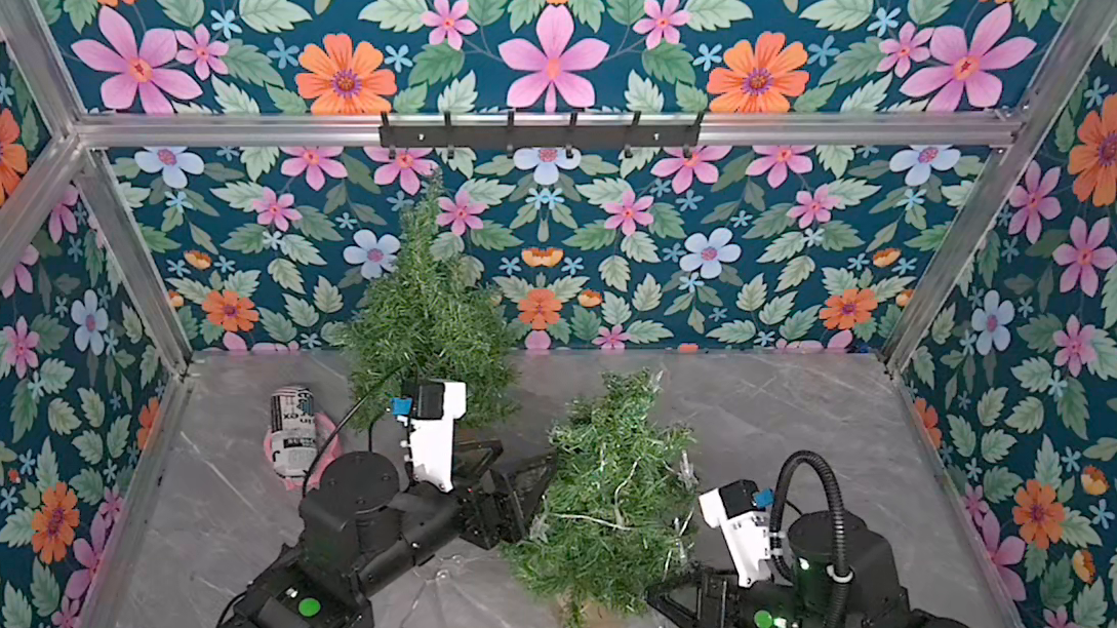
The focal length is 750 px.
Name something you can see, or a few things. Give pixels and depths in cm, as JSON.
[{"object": "black hook rail", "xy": [572, 134], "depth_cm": 93.3}]
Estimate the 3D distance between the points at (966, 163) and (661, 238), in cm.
40.6
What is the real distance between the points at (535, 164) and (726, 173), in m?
0.260
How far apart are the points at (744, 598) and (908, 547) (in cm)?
50.3
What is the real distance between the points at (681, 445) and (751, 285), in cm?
56.7
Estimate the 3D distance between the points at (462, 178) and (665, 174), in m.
0.277
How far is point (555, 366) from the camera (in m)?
1.233
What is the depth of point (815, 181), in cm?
103.2
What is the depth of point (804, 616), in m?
0.601
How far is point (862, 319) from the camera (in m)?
1.224
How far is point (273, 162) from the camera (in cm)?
100.2
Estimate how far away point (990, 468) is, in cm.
104.7
